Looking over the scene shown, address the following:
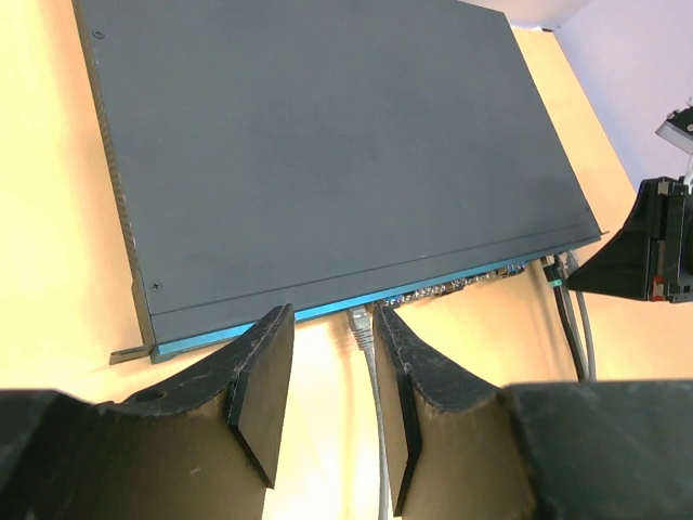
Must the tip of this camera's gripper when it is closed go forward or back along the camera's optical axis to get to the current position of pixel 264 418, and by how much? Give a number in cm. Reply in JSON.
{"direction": "back", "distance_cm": 4.6}

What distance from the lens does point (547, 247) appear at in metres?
0.387

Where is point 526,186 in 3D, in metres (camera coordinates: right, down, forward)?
(0.169, -0.075, 0.402)

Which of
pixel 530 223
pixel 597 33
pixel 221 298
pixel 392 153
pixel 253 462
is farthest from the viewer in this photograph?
pixel 597 33

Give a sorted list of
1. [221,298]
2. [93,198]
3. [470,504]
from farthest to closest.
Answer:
1. [93,198]
2. [221,298]
3. [470,504]

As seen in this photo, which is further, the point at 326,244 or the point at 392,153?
the point at 392,153

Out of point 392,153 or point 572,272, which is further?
point 572,272

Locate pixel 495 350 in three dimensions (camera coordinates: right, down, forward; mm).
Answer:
(129, 75, 375)

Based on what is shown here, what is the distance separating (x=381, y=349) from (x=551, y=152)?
0.411 metres

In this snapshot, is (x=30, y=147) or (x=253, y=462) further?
(x=30, y=147)

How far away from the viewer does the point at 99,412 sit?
4.1 centimetres

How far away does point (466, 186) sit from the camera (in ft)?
1.175

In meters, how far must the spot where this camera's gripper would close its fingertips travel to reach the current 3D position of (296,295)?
0.105

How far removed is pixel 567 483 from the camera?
0.029 m

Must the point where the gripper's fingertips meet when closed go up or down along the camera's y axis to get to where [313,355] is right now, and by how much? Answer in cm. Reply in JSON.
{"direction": "down", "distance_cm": 4.6}

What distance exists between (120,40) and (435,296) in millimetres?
287

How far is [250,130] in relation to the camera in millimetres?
274

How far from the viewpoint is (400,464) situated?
0.268 ft

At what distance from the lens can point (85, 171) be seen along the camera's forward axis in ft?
0.847

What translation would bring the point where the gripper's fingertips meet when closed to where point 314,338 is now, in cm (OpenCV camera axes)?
(-1.9, 3.4, 14.8)

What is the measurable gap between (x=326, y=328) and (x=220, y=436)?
23.6cm

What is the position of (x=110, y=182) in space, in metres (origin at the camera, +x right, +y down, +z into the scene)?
(-0.150, -0.052, 0.264)

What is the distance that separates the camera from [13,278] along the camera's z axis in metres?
0.224

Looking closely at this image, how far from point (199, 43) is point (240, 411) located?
0.894ft

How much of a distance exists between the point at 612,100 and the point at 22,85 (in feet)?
2.364

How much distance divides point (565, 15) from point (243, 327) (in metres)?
0.704

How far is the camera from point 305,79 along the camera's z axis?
0.310m
